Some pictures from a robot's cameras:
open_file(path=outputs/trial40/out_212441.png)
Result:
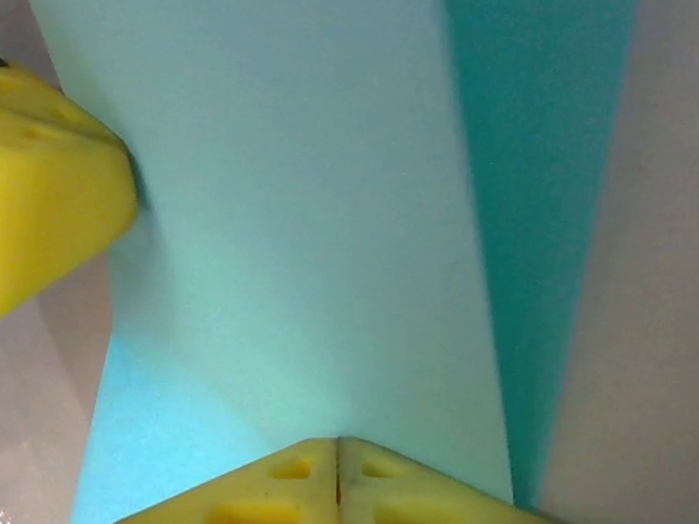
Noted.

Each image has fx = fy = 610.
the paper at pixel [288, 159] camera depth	8.9 cm
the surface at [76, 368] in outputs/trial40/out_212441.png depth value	16.2 cm
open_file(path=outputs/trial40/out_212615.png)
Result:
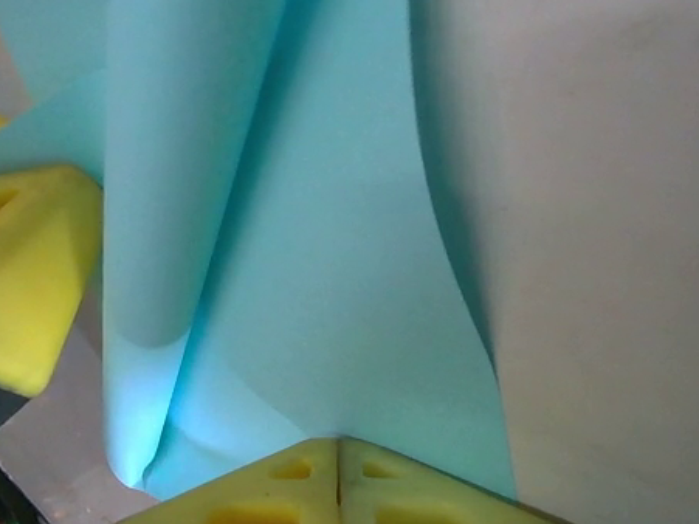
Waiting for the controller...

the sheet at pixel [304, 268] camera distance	8.2 cm
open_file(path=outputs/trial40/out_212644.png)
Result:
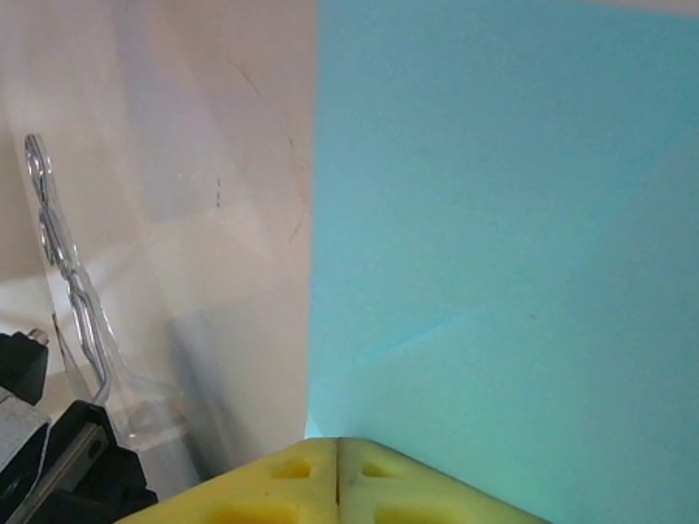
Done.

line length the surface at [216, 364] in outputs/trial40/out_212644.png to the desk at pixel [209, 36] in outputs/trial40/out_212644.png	9.3 cm
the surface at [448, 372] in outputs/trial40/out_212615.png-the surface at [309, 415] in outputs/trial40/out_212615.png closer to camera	the surface at [448, 372] in outputs/trial40/out_212615.png
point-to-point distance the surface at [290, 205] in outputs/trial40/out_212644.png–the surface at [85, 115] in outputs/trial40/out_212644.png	18.3 cm
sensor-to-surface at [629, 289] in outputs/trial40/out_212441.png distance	6.2 cm
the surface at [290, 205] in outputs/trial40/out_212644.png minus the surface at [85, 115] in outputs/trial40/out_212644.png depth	-14.5 cm
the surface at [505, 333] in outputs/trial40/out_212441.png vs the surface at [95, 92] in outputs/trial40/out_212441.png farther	the surface at [95, 92] in outputs/trial40/out_212441.png
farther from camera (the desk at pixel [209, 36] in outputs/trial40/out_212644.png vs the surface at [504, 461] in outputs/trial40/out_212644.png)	the desk at pixel [209, 36] in outputs/trial40/out_212644.png
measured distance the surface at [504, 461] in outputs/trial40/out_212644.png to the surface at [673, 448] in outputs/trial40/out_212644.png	2.3 cm
